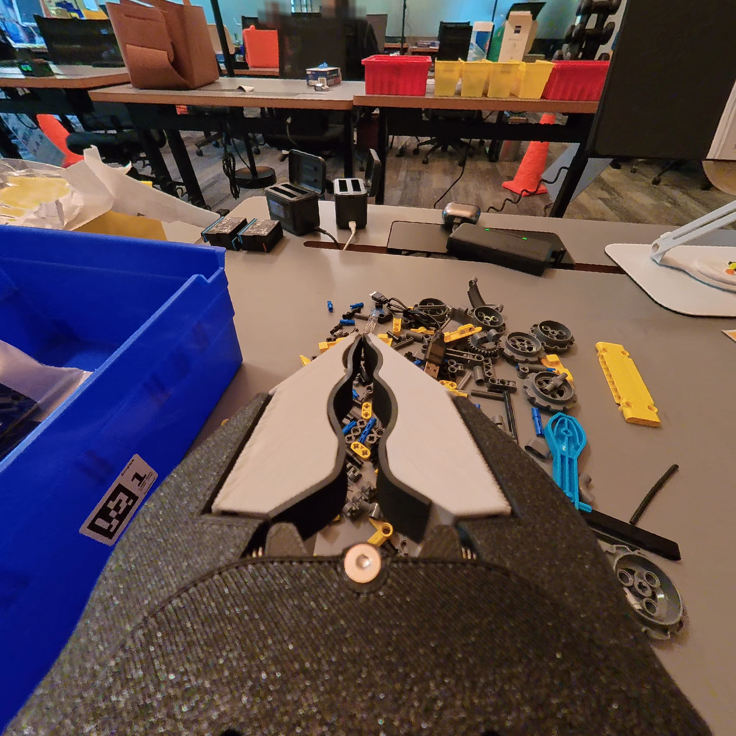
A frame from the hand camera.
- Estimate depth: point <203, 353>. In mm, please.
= 213
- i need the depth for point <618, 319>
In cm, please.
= 33.3
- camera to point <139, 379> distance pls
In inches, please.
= 6.2
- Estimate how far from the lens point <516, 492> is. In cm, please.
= 6.8
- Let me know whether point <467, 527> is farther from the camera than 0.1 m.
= No.
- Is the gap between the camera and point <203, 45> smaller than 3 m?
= Yes.
